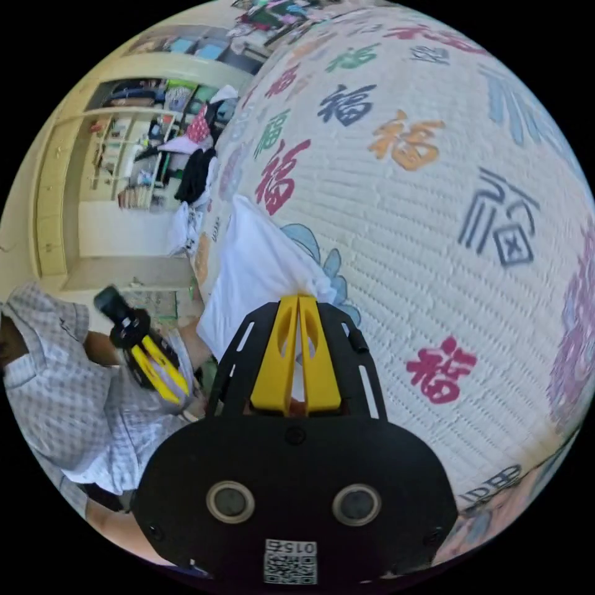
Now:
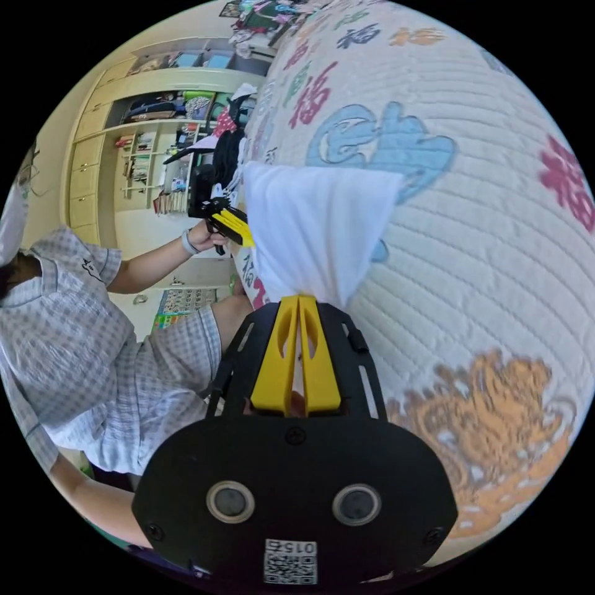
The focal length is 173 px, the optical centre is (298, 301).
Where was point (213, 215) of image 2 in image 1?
moved
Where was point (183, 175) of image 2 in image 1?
[150, 168]
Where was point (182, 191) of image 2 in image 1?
[147, 185]
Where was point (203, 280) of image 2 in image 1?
[162, 281]
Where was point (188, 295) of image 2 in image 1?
[147, 297]
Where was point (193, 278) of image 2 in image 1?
[152, 279]
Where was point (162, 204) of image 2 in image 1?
[126, 198]
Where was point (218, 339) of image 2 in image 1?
[188, 361]
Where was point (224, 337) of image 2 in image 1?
[193, 358]
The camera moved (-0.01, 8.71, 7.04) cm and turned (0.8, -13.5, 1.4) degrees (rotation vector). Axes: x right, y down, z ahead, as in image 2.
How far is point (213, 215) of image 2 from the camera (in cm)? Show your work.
In image 1: it moved, so can't triangulate
Estimated depth ≈ 26.5 cm
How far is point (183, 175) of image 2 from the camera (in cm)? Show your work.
In image 1: (150, 168)
Lens distortion: too large to triangulate
Estimated depth ≈ 148.6 cm
